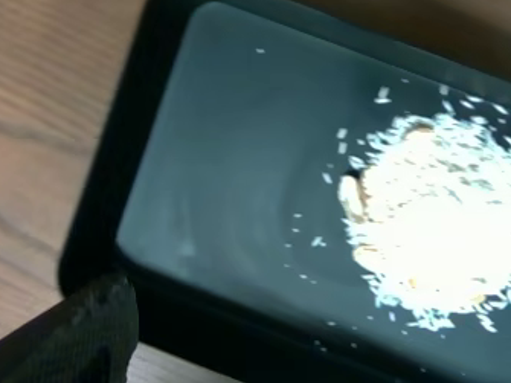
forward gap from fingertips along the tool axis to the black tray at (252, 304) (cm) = 14.0
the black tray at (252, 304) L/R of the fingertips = left
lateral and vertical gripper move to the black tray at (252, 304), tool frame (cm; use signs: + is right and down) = -4.0, 14.9
